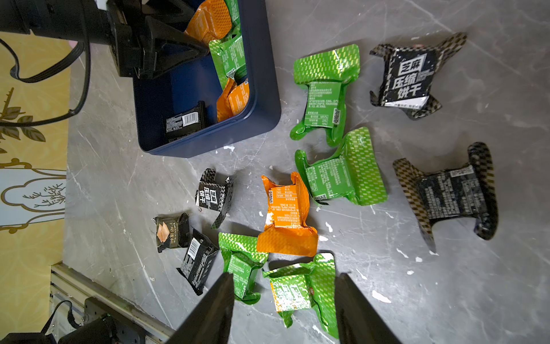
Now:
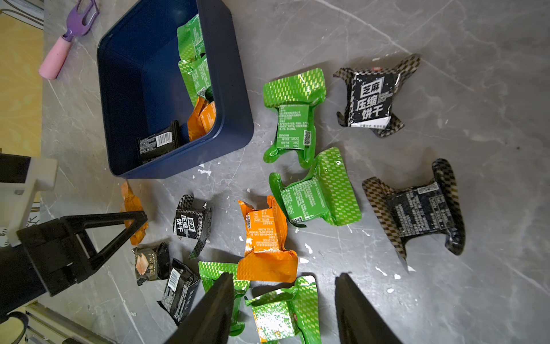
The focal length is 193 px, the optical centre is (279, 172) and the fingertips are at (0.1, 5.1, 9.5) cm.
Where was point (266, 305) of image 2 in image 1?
[284, 277]
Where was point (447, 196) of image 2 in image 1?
[481, 181]
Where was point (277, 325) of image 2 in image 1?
[293, 297]
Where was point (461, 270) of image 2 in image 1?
[488, 257]
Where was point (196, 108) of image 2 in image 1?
[225, 89]
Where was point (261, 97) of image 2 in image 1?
[290, 74]
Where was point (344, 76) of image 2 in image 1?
[383, 53]
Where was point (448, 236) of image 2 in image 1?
[478, 221]
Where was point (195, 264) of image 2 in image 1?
[215, 235]
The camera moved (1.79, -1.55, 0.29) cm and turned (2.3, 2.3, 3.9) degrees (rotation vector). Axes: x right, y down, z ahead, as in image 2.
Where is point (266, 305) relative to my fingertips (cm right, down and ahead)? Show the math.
In image 1: (284, 277)
Lens distortion: small
Without the rotation = (284, 277) rotated by (-2.3, -2.3, -3.9) degrees = (284, 287)
Disparity in x = 284 - 266 = 18 px
Pixels from centre = 284 - 279 = 5 px
Depth = (focal length * move right - pixels from centre * move ahead) / disparity = (193 * 1.79 - 5 * 0.29) / 18 = (345.47 - 1.45) / 18 = 344.02 / 18 = 19.1 cm
Right of the camera ~ -1.3 cm
Down from the camera ~ 12.2 cm
Offset = (right, down, depth) - fingertips = (-1.3, 12.2, 19.1) - (0.1, 5.1, 9.5) = (-1.4, 7.1, 9.6) cm
Is that point where the fingertips would close? no
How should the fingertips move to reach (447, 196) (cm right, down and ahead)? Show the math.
In image 1: (481, 181)
Lens distortion: small
Without the rotation = (481, 181) rotated by (-2.3, -2.3, -3.9) degrees = (466, 175)
Disparity in y = 175 - 196 = -21 px
Pixels from centre = 175 - 172 = 3 px
Depth = (focal length * move down - pixels from centre * move ahead) / disparity = (193 * (-1.55) - 3 * 0.29) / (-21) = (-299.15 - 0.87) / (-21) = -300.02 / (-21) = 14.3 cm
Right of the camera = (x - centre x) * depth / focal length = (447 - 279) * 14.3 / 193 = 12.4 cm
Down from the camera = (y - centre y) * depth / focal length = (196 - 172) * 14.3 / 193 = 1.8 cm
Offset = (right, down, depth) - fingertips = (12.4, 1.8, 14.3) - (0.1, 5.1, 9.5) = (12.3, -3.3, 4.8) cm
Is that point where the fingertips would close? no
